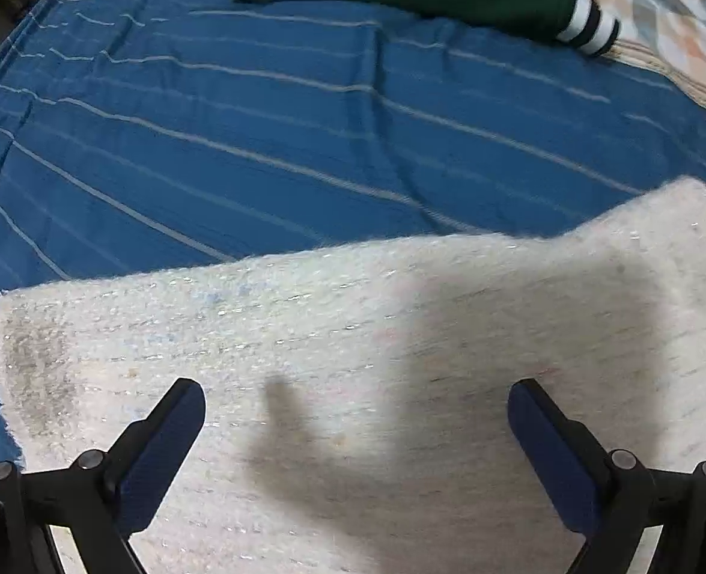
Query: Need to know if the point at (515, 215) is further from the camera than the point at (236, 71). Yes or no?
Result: No.
